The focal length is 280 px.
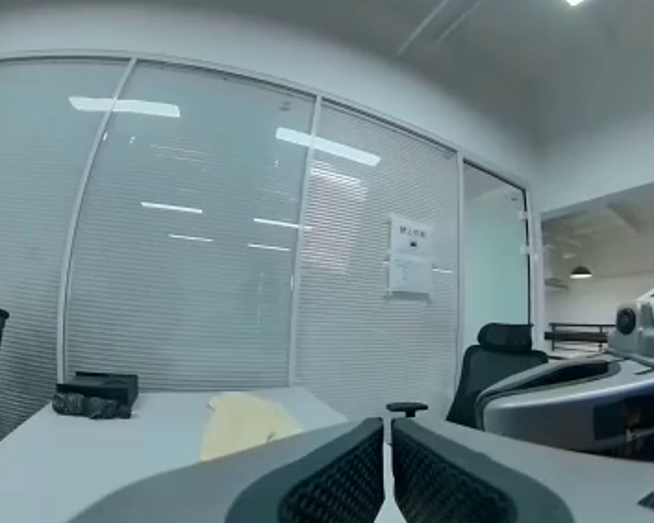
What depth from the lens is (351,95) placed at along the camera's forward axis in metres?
1.656

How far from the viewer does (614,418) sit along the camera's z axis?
2.89 inches

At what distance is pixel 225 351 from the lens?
1227mm

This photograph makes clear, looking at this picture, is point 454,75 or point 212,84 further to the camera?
point 454,75

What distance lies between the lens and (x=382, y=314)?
1.506 meters

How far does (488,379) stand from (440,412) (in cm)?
47.9

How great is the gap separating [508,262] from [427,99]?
4.791 ft

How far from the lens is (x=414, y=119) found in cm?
180.7

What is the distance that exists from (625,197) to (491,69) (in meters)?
1.814

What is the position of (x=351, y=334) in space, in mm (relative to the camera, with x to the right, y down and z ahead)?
(120, 383, 1428)

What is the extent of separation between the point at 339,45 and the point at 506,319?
7.846ft

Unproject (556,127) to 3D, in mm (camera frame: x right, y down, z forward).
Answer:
(2215, -1420, 2092)

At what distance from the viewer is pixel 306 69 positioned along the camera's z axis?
62.09 inches

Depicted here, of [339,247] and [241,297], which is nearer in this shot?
[241,297]

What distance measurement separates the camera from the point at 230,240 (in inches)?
51.66

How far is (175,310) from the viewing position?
1189 mm

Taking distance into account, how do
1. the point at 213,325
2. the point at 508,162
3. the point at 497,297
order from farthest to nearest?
the point at 508,162 → the point at 497,297 → the point at 213,325

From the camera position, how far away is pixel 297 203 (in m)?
1.443

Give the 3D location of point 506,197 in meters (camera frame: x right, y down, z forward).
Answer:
(1.551, -0.596, 2.119)

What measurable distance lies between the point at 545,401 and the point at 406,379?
5.161ft

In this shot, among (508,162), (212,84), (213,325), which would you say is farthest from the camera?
(508,162)

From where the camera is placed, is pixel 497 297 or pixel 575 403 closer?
pixel 575 403

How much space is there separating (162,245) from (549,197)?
9.694 feet
